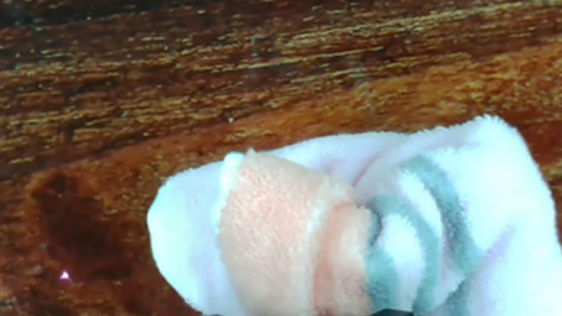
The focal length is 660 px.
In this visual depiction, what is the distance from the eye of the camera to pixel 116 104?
28.1 centimetres

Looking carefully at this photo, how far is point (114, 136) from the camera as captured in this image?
283 millimetres

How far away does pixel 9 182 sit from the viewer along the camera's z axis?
290 millimetres

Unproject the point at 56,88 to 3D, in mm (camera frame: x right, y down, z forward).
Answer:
(-94, -29, 282)

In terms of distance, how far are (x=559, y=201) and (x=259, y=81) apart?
0.444 ft

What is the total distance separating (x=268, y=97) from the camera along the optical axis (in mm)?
276

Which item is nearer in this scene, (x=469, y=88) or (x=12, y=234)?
(x=469, y=88)

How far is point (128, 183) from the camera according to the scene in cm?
28.6

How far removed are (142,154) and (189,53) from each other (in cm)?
4.8

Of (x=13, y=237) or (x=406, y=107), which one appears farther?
(x=13, y=237)

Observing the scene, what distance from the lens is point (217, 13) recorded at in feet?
0.889

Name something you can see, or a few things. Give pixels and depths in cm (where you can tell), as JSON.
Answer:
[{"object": "table", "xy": [270, 12], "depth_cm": 27.0}, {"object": "cloth", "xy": [373, 239]}]

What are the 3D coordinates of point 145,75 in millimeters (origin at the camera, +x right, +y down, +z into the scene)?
(-56, -34, 278)

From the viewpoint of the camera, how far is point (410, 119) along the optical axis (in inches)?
10.70

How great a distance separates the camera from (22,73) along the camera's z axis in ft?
0.923

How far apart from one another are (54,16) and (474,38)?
0.172 meters

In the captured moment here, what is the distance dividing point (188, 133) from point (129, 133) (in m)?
0.025
